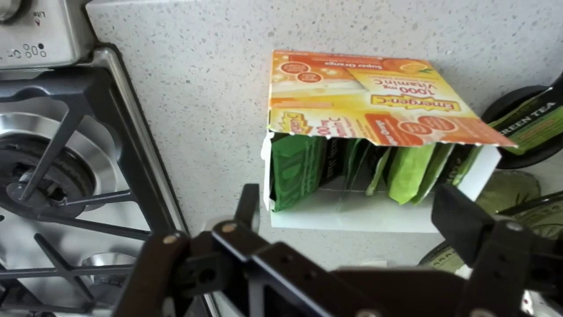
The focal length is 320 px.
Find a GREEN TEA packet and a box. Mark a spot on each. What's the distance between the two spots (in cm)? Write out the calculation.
GREEN TEA packet: pixel (411, 160), depth ~ 20.6 cm
Box: pixel (380, 99), depth ~ 21.7 cm
Difference in the image plane ~ 4.4 cm
Depth difference = 21.7 - 20.6 = 1.1 cm
Distance = sqrt(difference in the image plane**2 + depth difference**2) = sqrt(4.4**2 + 1.1**2) = 4.5 cm
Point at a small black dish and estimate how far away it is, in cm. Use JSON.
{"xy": [513, 162], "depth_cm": 33.7}
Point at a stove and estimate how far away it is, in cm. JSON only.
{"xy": [89, 199], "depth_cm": 33.4}
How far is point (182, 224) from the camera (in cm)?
40.8
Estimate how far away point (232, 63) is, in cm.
28.5
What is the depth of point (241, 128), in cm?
32.8
